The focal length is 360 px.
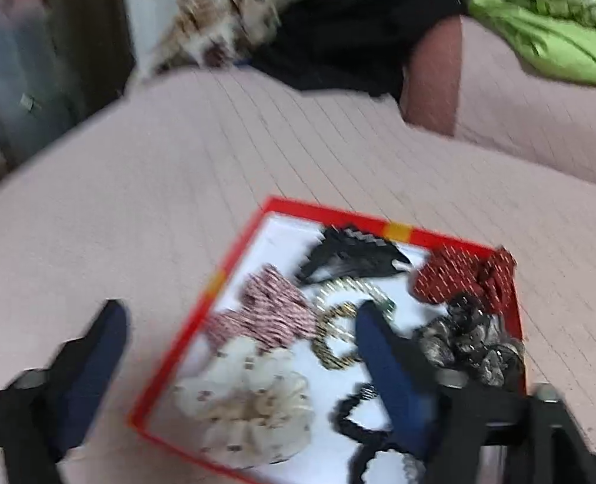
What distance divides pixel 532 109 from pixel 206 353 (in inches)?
25.86

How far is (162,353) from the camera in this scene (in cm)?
26.3

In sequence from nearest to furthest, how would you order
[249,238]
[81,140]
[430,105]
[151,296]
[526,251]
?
1. [151,296]
2. [249,238]
3. [526,251]
4. [81,140]
5. [430,105]

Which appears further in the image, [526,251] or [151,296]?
[526,251]

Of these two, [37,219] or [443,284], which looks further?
[37,219]

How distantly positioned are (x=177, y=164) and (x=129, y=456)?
0.378 metres

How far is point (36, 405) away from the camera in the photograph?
0.202ft

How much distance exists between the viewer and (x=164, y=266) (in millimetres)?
332

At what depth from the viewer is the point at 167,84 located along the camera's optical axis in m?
0.682

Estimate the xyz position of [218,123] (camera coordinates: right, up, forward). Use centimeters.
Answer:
(-12.7, 19.2, 55.7)

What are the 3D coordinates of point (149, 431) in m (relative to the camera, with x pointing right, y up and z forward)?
(-0.096, -0.133, 0.210)

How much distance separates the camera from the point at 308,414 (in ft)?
0.688

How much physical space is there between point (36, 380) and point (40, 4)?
102.9 centimetres

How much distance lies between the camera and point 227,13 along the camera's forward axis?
659mm

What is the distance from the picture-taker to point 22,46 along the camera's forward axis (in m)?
0.613

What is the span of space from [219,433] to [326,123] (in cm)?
49.5

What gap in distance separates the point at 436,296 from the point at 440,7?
601 mm

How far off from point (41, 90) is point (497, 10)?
1.104 m

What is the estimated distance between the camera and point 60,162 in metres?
0.474

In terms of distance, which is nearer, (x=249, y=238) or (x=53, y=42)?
(x=249, y=238)

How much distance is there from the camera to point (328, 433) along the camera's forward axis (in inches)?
8.81

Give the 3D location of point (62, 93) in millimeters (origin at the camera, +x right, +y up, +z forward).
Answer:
(-649, 410, 794)

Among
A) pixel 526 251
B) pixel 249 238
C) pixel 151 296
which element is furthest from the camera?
pixel 526 251
